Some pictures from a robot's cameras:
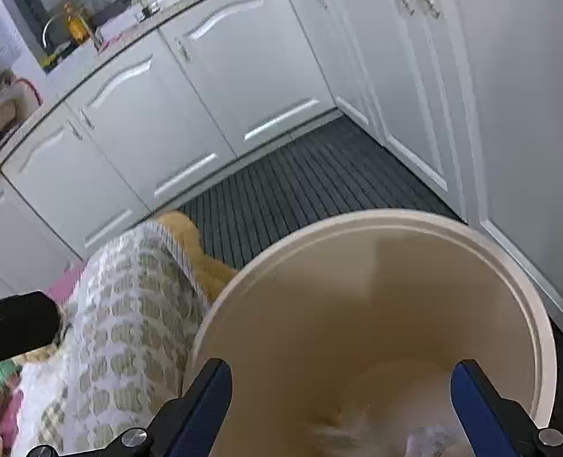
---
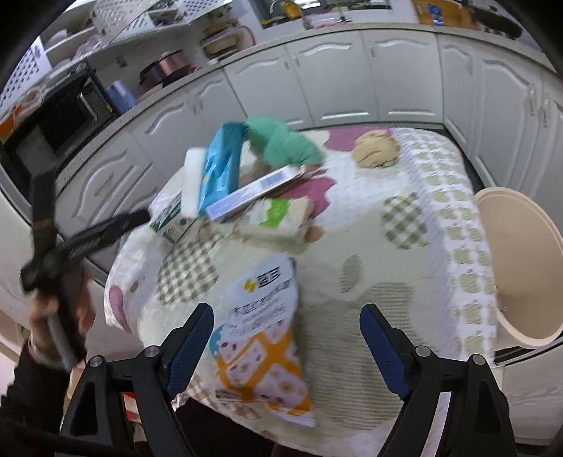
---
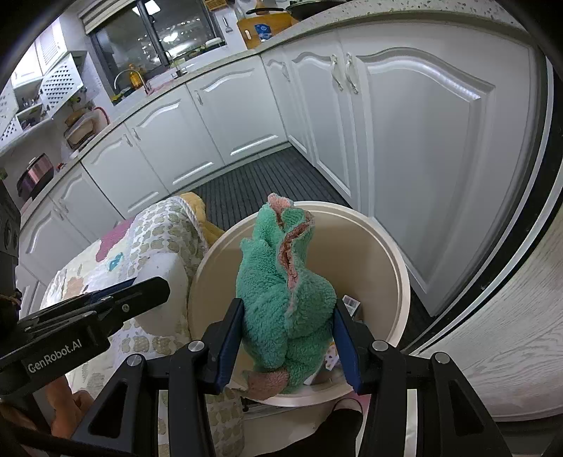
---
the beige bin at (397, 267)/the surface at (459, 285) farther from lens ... the surface at (459, 285)
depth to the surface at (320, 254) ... 36.7 cm
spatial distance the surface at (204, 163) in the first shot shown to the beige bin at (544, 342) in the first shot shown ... 144.4 cm
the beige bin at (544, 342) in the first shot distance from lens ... 15.8 cm
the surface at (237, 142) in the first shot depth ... 145.8 cm
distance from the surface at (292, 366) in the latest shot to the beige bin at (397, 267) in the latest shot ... 17.7 cm
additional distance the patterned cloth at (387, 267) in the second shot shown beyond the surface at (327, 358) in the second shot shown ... 2.4 cm
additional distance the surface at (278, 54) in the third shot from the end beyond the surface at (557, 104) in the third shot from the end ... 99.2 cm
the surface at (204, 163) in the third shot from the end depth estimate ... 147.6 cm
